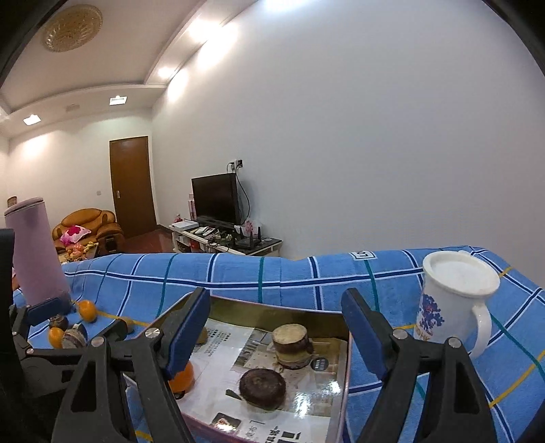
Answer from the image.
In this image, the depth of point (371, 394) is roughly 13.5 centimeters.
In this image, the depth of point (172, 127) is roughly 273.5 centimeters.
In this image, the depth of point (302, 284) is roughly 27.0 centimeters.
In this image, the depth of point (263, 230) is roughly 176.9 centimeters.
